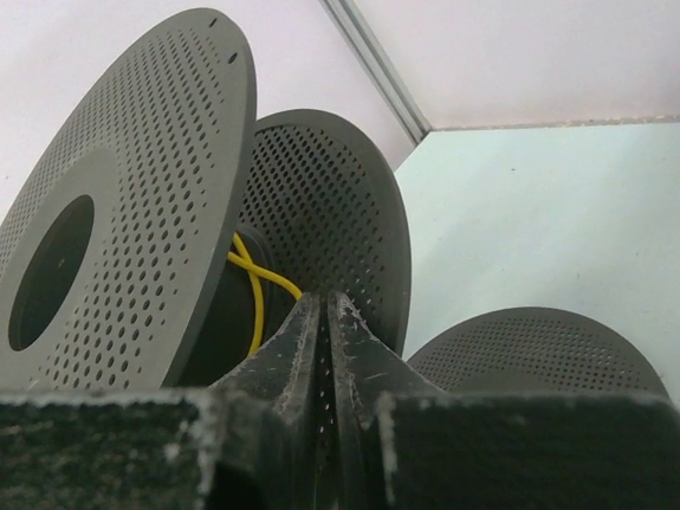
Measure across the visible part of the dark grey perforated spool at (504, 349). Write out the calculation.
Physical size ≈ 15.1 cm
Edge pixels: (421, 348), (640, 352)
Apparent size = √((640 − 421)² + (352 − 348)²) = 219 px
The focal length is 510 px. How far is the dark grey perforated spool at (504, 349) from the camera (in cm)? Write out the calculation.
Distance = focal length × physical size / apparent size = 510 × 15.1 / 219 = 35.2 cm
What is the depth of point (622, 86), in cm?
56.1
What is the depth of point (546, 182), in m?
0.568
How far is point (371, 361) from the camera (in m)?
0.093
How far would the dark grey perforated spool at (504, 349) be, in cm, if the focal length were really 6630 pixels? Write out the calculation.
Distance = focal length × physical size / apparent size = 6630 × 15.1 / 219 = 457.1 cm
